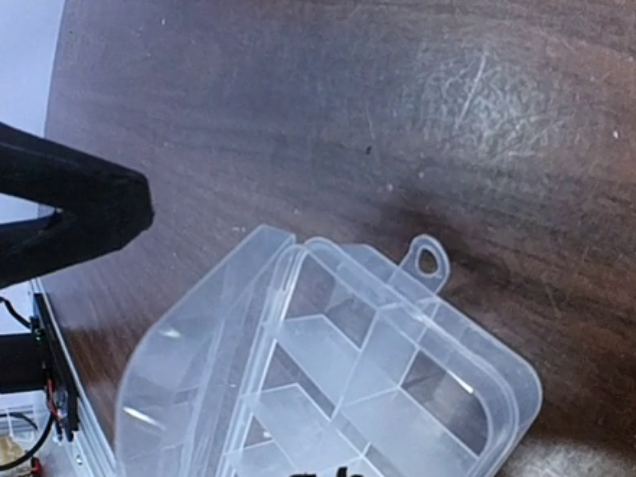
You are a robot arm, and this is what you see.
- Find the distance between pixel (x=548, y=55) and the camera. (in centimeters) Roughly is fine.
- It's roughly 8 cm from the lens.
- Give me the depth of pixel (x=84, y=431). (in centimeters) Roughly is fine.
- 38 cm from the camera.
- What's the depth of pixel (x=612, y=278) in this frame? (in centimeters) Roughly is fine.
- Approximately 7 cm.
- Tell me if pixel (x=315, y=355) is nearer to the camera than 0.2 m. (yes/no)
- Yes
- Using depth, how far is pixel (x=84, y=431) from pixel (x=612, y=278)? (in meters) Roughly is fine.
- Around 0.43 m, point to point.
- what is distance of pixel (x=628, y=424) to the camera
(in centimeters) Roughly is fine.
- Pixel (x=628, y=424) sits about 7 cm away.
